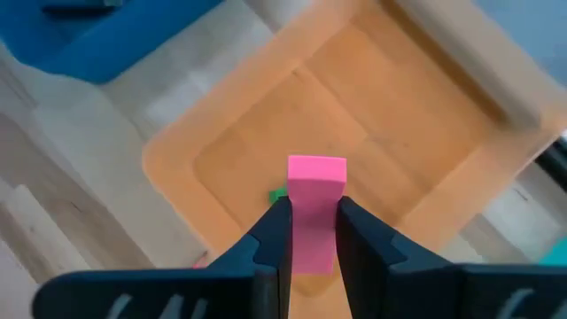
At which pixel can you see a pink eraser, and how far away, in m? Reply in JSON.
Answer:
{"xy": [316, 208], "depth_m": 0.103}

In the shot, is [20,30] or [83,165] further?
[83,165]

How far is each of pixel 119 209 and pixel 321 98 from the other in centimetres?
21.0

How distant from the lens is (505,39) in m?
0.206

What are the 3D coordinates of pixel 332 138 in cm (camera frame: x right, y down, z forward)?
(4.0, -1.9, 26.2)

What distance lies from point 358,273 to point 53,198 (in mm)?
295

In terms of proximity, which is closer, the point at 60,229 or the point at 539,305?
the point at 539,305

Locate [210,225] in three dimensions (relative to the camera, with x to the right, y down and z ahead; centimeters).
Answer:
(-7.1, 5.9, 25.6)

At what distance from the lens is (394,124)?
0.862ft

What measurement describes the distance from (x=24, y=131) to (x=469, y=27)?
397mm

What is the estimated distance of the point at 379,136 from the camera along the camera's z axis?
0.860ft

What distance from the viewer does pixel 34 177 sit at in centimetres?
25.9

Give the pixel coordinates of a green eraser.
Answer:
(276, 195)

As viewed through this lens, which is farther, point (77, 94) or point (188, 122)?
point (77, 94)

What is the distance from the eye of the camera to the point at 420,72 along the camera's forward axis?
0.266m

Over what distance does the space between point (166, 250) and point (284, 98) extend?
174 millimetres

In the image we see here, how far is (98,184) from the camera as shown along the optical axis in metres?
0.259

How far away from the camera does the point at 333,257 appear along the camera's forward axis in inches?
4.45

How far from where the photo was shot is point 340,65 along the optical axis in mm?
268
